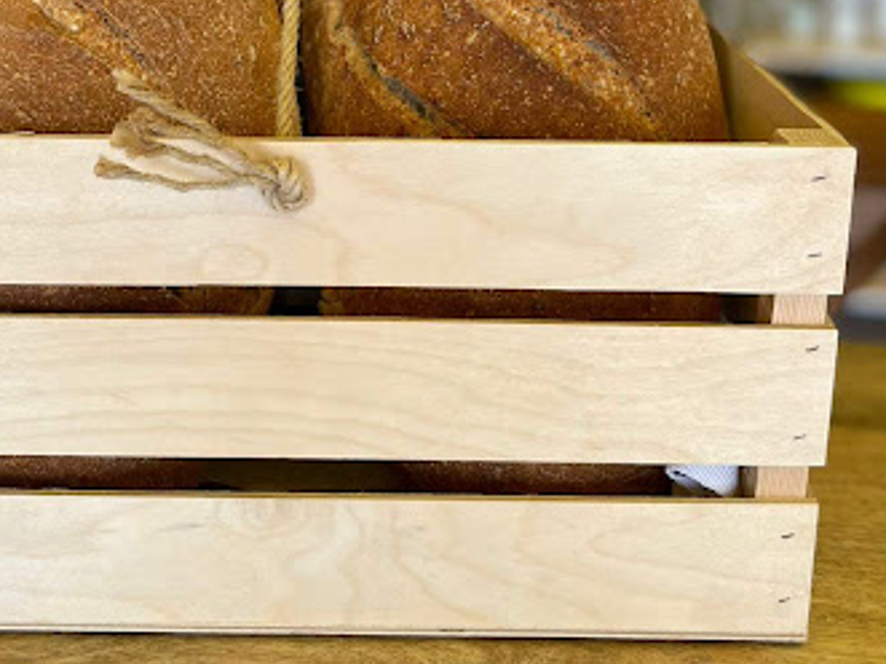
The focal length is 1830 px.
[INFO] camera-to-wooden crate at pixel (373, 215) distance: 554 mm
[INFO] depth reading for the wooden slat at pixel (287, 250): 554 mm
[INFO] camera depth of the twine knot at pixel (194, 151): 539 mm
